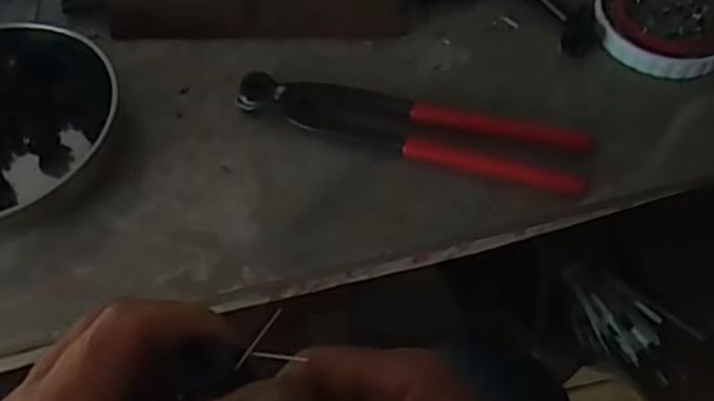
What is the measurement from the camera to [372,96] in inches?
16.83

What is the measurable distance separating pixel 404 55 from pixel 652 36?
154 mm

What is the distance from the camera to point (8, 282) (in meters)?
0.373

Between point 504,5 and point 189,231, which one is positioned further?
point 504,5

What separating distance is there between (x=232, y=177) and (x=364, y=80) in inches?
4.02

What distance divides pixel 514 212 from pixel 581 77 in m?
0.107

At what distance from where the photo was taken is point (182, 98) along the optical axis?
438mm

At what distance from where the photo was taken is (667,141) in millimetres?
422

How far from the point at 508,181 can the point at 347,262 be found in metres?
0.097

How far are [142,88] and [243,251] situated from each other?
0.132 m

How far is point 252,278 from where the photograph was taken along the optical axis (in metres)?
0.369

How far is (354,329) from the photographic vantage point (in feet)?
3.830

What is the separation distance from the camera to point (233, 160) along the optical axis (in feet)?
1.351

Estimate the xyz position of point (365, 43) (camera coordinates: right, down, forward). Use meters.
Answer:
(0.005, -0.099, 0.459)

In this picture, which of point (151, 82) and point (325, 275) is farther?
point (151, 82)

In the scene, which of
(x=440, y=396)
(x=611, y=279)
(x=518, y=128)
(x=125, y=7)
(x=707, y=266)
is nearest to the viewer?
(x=440, y=396)

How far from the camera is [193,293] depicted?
36.9 centimetres

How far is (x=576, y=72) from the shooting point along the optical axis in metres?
0.447

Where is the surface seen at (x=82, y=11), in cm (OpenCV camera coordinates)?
(-18.1, -12.5, 48.0)

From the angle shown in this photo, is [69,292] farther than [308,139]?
No

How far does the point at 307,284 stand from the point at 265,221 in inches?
1.61

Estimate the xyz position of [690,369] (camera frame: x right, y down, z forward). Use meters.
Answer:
(0.511, 0.258, 1.112)

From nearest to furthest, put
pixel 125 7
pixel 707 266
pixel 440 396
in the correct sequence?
pixel 440 396, pixel 125 7, pixel 707 266
